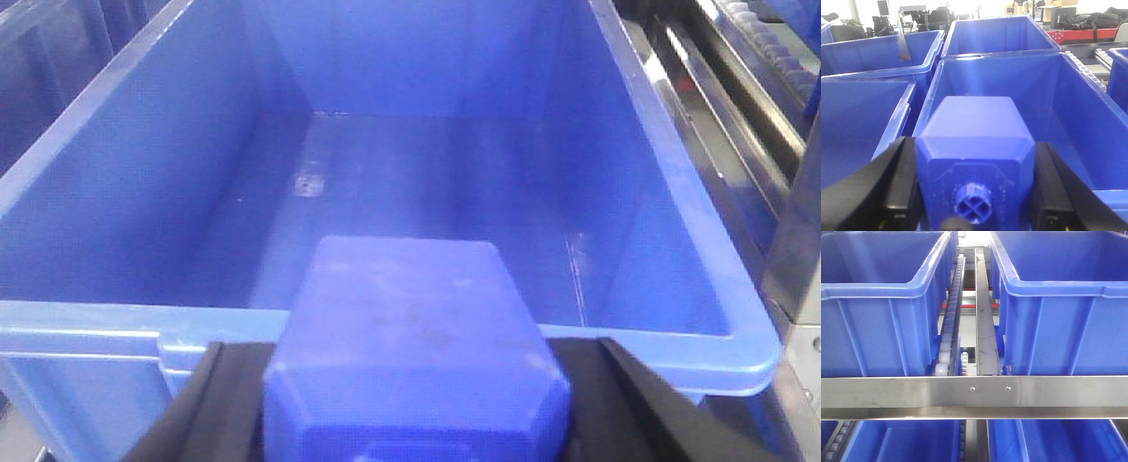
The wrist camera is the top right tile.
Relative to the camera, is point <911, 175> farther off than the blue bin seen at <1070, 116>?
no
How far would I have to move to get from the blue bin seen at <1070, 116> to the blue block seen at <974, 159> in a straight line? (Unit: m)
0.568
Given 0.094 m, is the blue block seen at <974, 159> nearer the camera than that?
yes
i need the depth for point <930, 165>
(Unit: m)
0.073
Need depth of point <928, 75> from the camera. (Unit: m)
0.592
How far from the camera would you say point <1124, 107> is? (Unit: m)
0.600
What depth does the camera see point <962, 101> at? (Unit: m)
0.124
